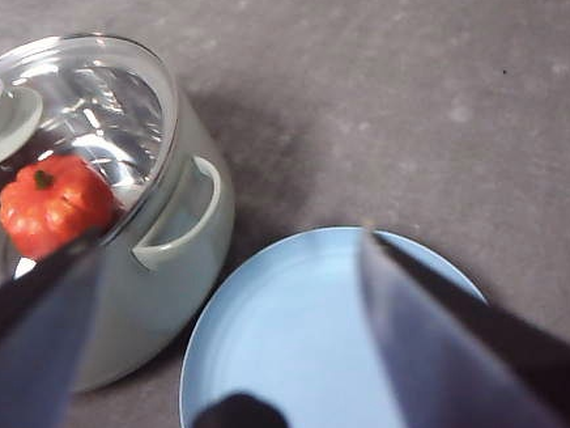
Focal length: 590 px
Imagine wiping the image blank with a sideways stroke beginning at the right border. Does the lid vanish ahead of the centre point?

no

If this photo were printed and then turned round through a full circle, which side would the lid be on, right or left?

left

